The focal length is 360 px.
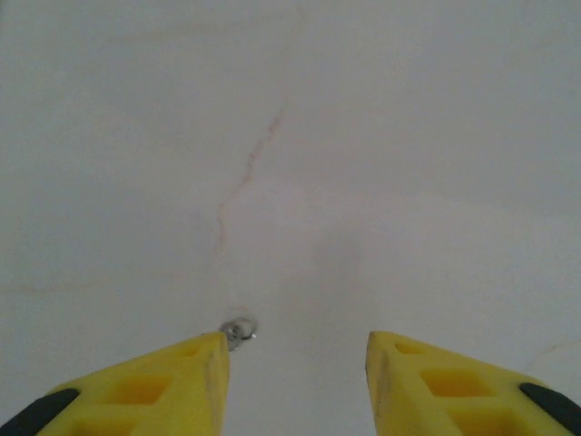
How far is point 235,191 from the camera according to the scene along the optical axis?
8.25 inches

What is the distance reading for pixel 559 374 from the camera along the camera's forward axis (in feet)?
0.59

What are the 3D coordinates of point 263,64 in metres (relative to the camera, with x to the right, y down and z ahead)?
(-0.016, -0.092, 0.214)

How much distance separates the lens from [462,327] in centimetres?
18.8

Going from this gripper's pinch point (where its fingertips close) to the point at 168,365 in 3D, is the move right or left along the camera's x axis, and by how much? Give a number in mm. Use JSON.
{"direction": "left", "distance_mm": 27}

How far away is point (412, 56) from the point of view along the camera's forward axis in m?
0.20

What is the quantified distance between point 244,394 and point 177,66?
0.654 feet

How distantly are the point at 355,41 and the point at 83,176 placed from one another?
0.18 meters

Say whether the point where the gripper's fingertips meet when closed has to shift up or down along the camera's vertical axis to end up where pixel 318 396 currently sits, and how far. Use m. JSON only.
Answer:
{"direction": "down", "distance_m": 0.063}

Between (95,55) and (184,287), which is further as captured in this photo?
(95,55)

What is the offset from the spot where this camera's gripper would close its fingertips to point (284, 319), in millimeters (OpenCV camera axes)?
(-5, 22, 106)

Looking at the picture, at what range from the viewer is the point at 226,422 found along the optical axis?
0.652 feet

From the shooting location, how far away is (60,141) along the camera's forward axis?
227mm

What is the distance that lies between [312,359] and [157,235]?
11.5 centimetres

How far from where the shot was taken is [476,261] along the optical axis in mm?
190

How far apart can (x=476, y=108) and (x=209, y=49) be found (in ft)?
0.53

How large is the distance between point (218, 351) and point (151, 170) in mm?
161

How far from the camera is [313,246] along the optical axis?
20.1 centimetres

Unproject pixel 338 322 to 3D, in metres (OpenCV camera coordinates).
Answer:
(0.026, 0.058, 0.196)

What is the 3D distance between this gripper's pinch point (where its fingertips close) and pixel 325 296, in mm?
107

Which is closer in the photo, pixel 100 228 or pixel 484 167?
pixel 484 167

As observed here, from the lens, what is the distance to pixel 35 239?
0.731 feet

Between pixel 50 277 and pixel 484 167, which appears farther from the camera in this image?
pixel 50 277

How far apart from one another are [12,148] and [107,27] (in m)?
0.10

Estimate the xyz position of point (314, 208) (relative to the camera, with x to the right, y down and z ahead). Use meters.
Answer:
(0.013, -0.005, 0.203)
